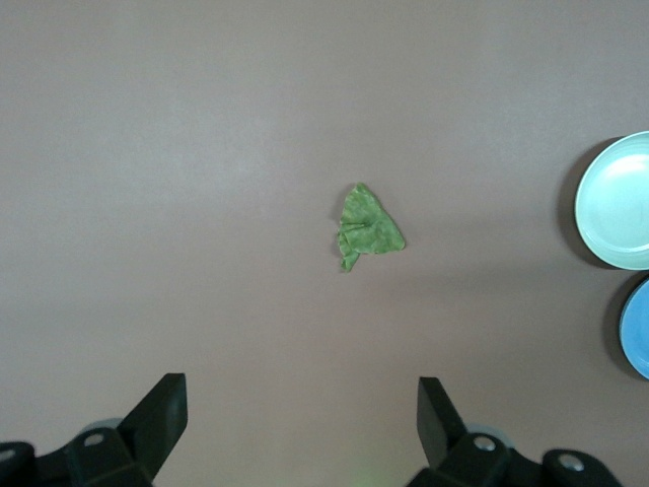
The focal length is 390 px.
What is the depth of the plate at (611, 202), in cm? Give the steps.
Real size ≈ 17.2 cm
Edge pixels: (611, 144), (611, 264)
Size in the image = 264 − 144 = 120 px
Depth = focal length × real size / size in the image = 390 × 17.2 / 120 = 55.9 cm
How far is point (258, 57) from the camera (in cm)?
56.1
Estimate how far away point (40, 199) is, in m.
0.600
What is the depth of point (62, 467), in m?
0.101
